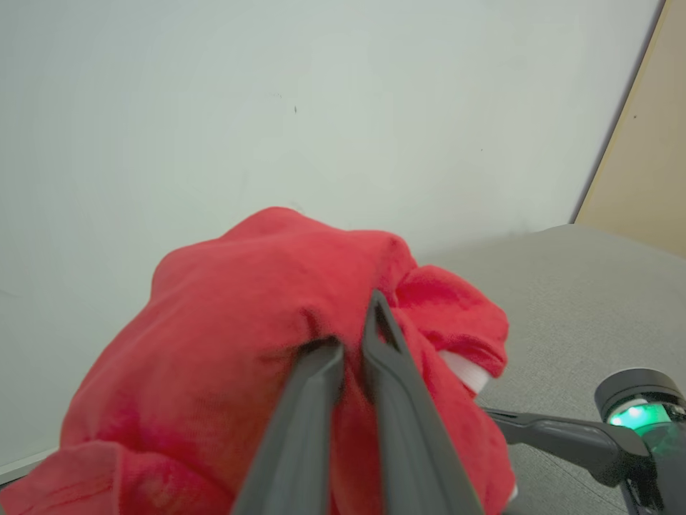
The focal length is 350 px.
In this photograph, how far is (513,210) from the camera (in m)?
1.153

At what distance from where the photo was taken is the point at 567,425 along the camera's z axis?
0.515 feet

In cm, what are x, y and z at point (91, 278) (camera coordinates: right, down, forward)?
(-34.6, 2.9, 47.1)

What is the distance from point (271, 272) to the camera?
0.093 meters

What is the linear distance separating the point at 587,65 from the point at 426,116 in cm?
71.0

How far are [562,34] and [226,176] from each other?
0.953 metres

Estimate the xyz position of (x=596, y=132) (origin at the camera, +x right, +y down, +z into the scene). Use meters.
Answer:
(0.962, -0.474, 1.305)

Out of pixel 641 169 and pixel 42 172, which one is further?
pixel 641 169

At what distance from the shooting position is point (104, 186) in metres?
0.440

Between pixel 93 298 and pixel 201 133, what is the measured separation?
0.914 feet

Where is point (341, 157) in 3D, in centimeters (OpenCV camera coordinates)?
(-0.2, -18.4, 65.0)

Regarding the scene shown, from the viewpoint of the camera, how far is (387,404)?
0.069m

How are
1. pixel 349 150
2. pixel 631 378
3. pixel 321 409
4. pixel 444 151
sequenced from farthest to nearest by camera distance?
pixel 444 151 → pixel 349 150 → pixel 631 378 → pixel 321 409

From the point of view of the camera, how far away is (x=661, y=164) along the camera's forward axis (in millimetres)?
1133

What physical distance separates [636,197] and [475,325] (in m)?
1.487

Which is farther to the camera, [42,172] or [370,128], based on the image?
[370,128]

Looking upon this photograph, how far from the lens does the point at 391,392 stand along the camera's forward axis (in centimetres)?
7.1

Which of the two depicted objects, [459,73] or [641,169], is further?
[641,169]

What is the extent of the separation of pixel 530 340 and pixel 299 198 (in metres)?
0.436

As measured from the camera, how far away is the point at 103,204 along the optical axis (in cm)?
44.7

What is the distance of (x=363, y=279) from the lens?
9.7 cm

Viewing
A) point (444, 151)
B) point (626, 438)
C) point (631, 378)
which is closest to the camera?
point (626, 438)

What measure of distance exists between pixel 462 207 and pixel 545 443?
866 millimetres
